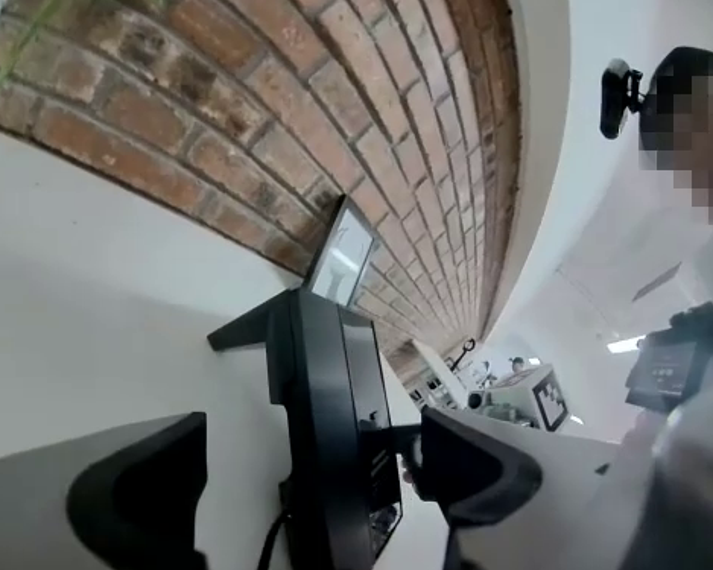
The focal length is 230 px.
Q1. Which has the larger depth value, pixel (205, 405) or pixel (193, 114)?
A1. Pixel (193, 114)

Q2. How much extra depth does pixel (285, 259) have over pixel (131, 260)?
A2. 266 millimeters

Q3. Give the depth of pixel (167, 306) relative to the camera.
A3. 162 millimeters

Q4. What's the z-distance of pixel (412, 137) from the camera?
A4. 390 millimeters

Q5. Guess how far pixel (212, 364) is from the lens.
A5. 169 millimeters

